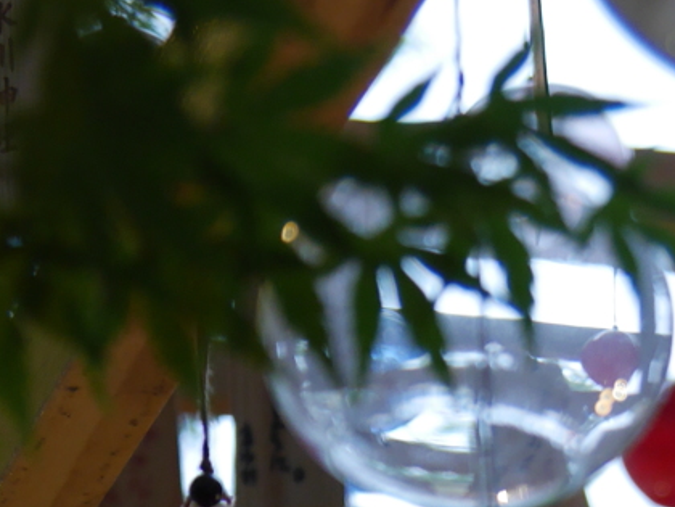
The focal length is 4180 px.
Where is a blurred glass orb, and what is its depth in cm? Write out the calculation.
Location: (489, 391)
Edge pixels: (296, 430), (670, 346)
Span in pixels = √((670 − 296)² + (430 − 346)²) = 383 px
Physical span ≈ 8.2 cm
Distance = focal length × physical span / span in pixels = 4180 × 8.2 / 383 = 89.5 cm
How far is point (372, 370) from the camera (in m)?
0.882
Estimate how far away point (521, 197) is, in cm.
82.4
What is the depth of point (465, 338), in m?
0.885
